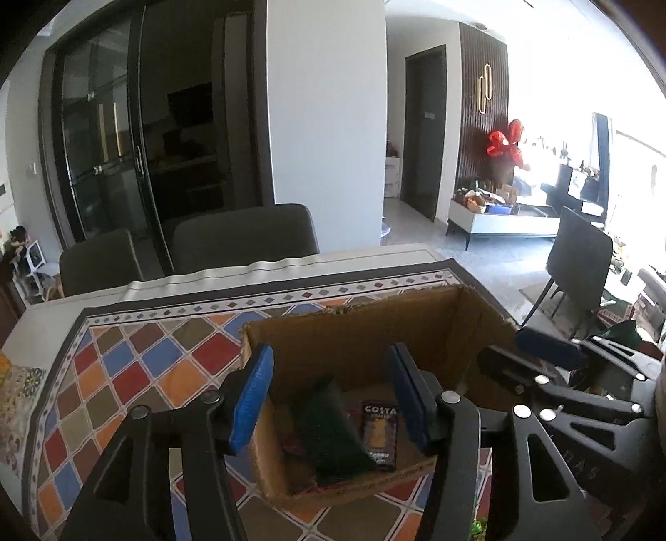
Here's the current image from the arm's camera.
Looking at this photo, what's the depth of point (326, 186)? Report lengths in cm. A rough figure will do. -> 126 cm.
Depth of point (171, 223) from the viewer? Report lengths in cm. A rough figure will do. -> 273 cm.
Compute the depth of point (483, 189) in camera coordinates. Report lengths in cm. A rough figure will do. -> That's 206 cm.
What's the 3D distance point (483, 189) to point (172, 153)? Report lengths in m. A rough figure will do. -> About 3.64 m apart.
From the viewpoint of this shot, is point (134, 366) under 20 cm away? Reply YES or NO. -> NO.
